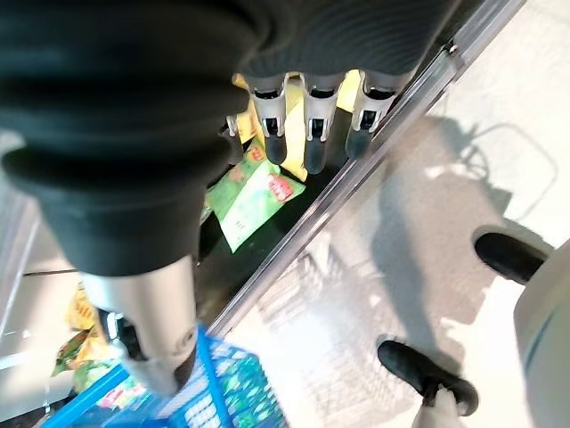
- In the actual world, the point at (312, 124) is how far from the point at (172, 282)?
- 0.129 m
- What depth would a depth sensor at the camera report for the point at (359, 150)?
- 0.170 m
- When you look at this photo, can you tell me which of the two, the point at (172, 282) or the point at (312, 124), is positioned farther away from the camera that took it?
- the point at (312, 124)
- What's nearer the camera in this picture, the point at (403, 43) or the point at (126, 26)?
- the point at (126, 26)
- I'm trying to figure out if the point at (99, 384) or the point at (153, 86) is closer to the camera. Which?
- the point at (153, 86)
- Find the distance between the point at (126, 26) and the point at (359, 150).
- 0.150 m
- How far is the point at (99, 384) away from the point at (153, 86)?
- 0.355 m
